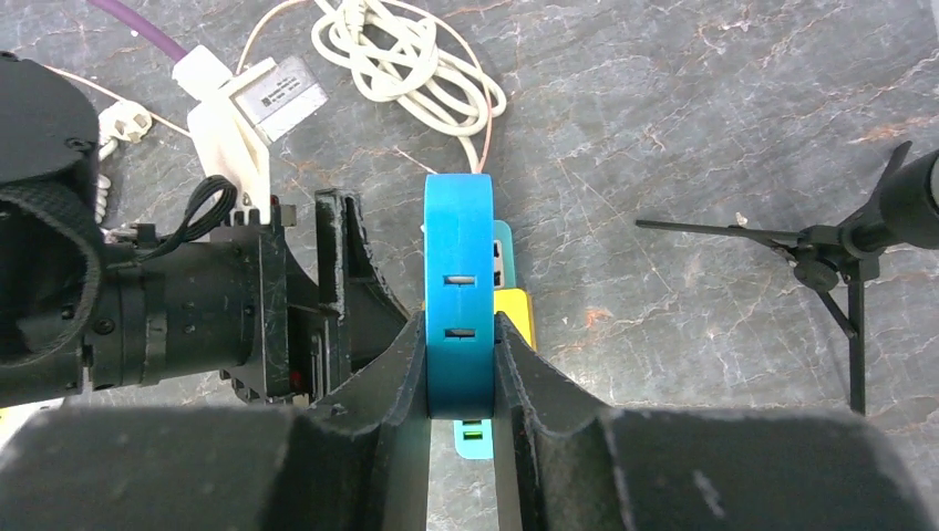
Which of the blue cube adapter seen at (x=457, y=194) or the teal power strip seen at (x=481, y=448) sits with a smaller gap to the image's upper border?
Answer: the blue cube adapter
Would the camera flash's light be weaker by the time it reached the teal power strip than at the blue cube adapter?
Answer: yes
